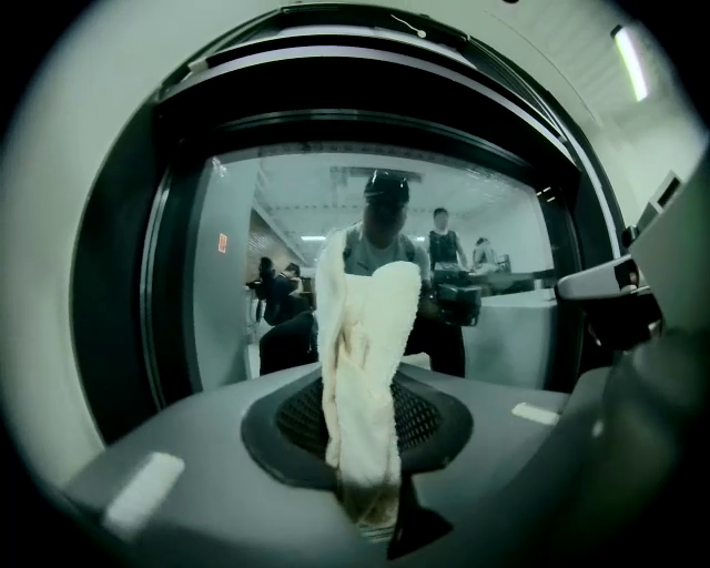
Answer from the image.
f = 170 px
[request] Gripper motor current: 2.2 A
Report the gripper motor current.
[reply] The gripper motor current is 2.2 A.
[request] Determine whether the point at (374, 308) or the point at (416, 389) is closer to the camera.
[reply] the point at (416, 389)
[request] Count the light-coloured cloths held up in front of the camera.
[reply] There is one light-coloured cloth.
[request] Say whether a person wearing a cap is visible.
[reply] Yes, one is visible.
[request] How far away from the viewer does the point at (422, 394) sit, in centimetres?
[reply] 6.6 centimetres
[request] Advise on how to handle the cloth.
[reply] Grip the cloth firmly but gently, and keep its loose folds from snagging on anything nearby.
